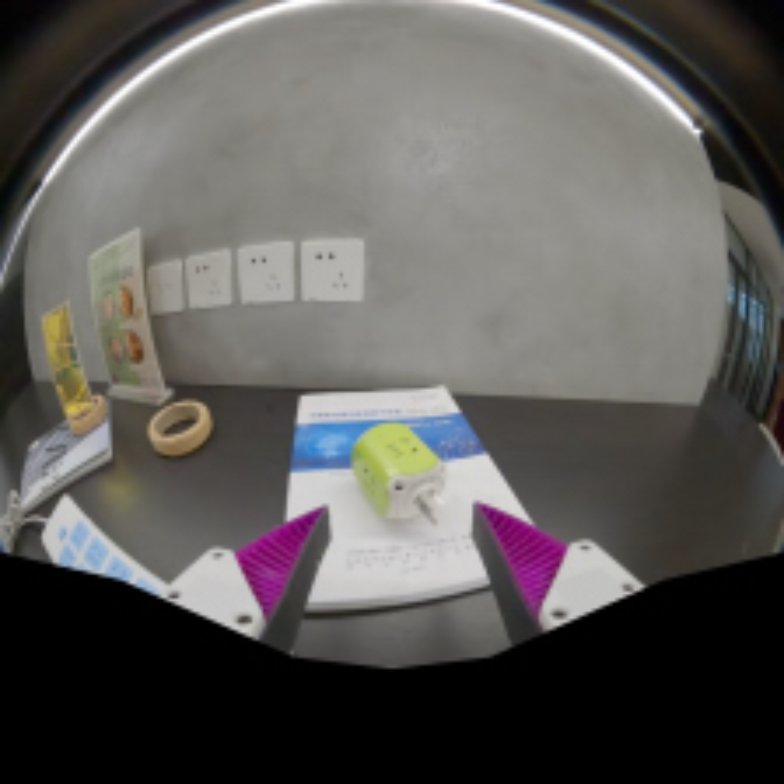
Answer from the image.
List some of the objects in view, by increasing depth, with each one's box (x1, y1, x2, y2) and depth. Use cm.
white blue book: [287, 388, 528, 612], 21.1 cm
green travel adapter: [354, 424, 444, 522], 22.6 cm
beige tape roll: [147, 399, 214, 458], 33.2 cm
white wall socket: [186, 248, 234, 308], 38.8 cm
white wall socket: [238, 242, 294, 304], 38.9 cm
white wall socket: [147, 259, 186, 315], 39.0 cm
white wall socket: [301, 238, 364, 301], 39.2 cm

